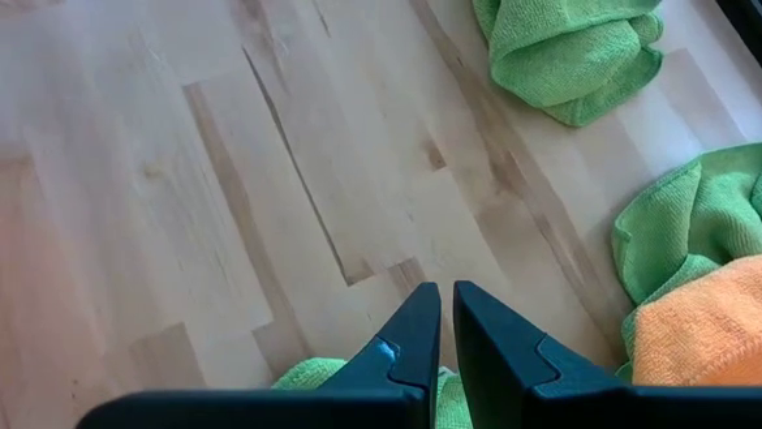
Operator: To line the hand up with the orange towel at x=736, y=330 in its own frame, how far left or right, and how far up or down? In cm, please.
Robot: 14.5 centimetres right, 5.9 centimetres down
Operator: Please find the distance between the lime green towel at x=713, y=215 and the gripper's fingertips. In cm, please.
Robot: 23.9 centimetres
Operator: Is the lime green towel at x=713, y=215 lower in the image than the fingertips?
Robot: no
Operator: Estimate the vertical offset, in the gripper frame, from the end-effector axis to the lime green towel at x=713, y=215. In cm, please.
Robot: 2.8 centimetres down
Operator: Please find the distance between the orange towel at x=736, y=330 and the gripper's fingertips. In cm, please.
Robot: 17.4 centimetres
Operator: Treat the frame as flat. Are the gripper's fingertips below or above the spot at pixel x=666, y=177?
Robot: below
